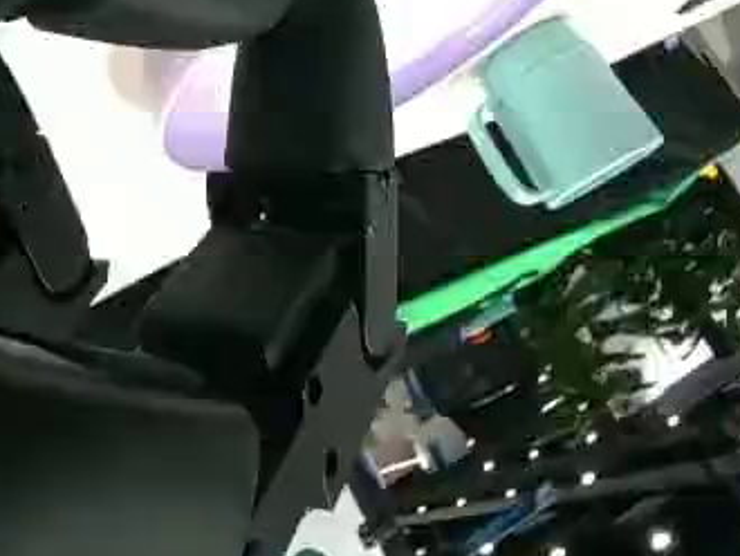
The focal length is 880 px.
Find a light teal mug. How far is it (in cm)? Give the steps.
Location: (575, 128)
Edge pixels: (485, 163), (614, 73)
Apparent span = sqrt((614 - 485)^2 + (163 - 73)^2) = 157 px
Physical span: about 9.3 cm
Depth = focal length * physical span / apparent span = 880 * 9.3 / 157 = 52.1 cm
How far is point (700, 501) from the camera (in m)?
4.609
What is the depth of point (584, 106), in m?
0.499
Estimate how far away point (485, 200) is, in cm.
101.1
